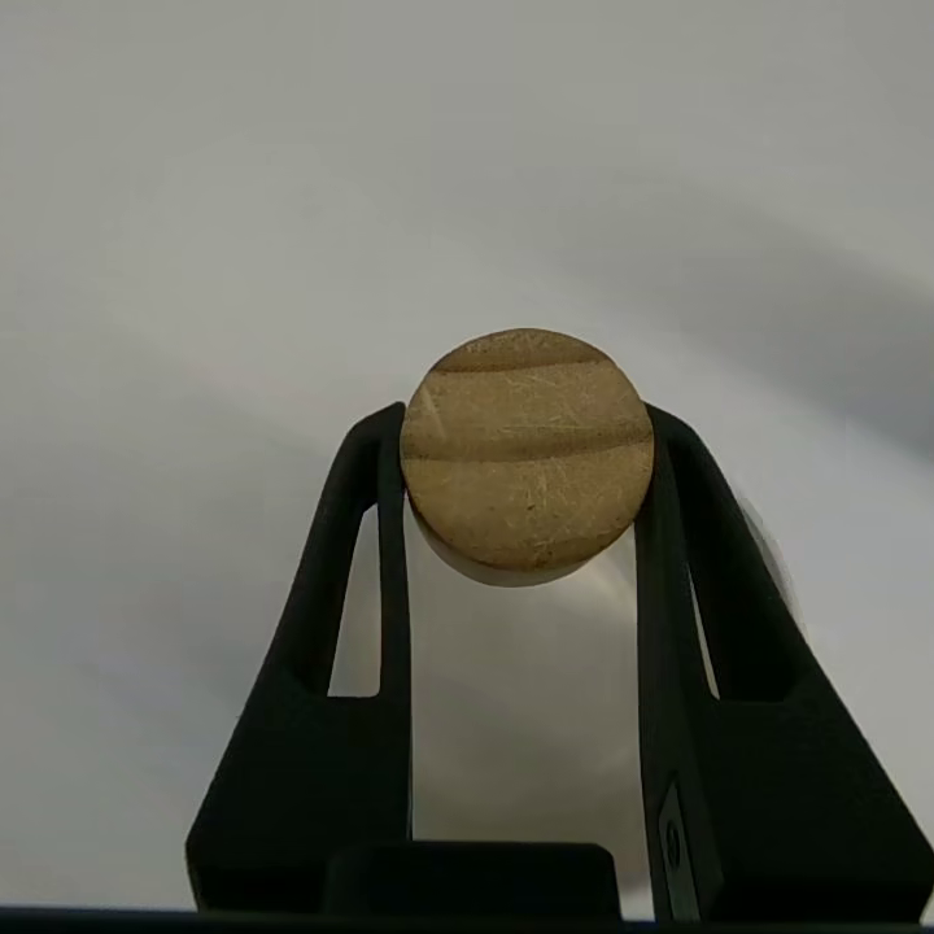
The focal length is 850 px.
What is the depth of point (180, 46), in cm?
28.2
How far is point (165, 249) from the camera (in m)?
0.270
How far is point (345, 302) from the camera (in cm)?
27.0
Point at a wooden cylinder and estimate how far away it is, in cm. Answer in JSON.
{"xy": [527, 448], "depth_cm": 12.2}
